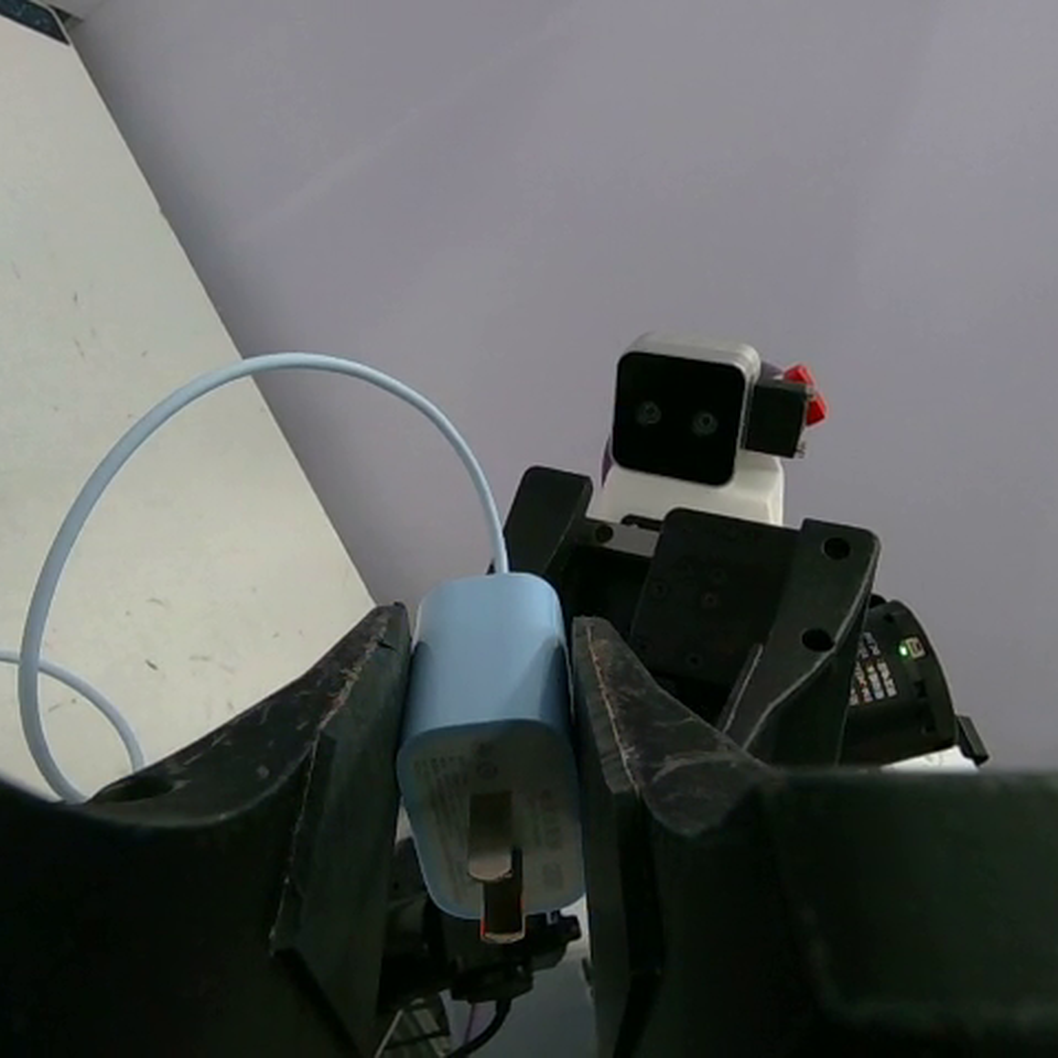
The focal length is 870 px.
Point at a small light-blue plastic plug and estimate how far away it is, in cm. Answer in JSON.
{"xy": [486, 739], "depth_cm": 12.7}
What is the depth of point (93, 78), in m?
0.79
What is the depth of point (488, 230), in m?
0.74
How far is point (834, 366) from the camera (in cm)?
69.9
